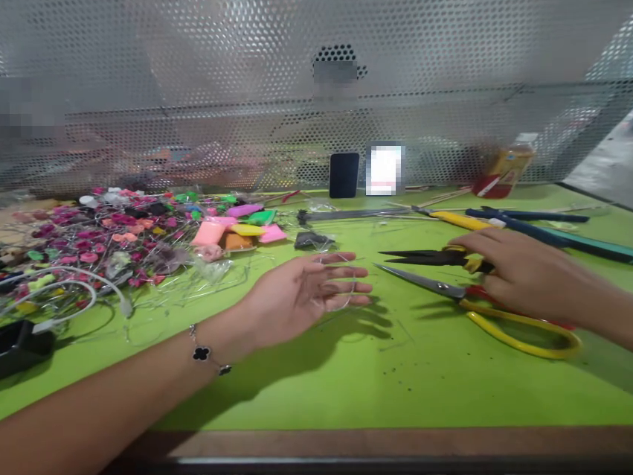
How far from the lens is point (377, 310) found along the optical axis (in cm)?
32.6

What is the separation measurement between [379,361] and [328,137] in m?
0.933

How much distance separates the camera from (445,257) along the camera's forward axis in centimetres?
28.2

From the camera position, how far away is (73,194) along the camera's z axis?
0.596 meters

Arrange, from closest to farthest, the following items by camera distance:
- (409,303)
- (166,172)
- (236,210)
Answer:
(409,303)
(236,210)
(166,172)

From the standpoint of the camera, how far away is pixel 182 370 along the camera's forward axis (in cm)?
18.4

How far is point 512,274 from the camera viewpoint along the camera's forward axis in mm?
254

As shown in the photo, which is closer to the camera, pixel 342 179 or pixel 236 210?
pixel 236 210

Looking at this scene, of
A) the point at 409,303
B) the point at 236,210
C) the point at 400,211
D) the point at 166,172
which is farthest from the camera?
the point at 166,172

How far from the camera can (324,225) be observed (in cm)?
51.1

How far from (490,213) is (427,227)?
0.486ft

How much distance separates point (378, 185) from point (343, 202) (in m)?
0.111

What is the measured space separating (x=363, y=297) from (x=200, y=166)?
85.6 cm

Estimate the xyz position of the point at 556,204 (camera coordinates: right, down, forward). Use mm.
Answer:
(529, -99, 588)

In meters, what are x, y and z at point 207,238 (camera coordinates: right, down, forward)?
(-0.207, 0.004, 0.423)

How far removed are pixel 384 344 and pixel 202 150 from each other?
0.970 metres

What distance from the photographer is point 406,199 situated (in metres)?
0.618

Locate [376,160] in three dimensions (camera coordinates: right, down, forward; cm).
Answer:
(14.7, -25.8, 60.5)

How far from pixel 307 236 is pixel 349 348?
23.0 cm

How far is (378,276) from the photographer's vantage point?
383 mm

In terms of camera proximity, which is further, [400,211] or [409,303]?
[400,211]

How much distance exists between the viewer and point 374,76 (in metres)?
0.903
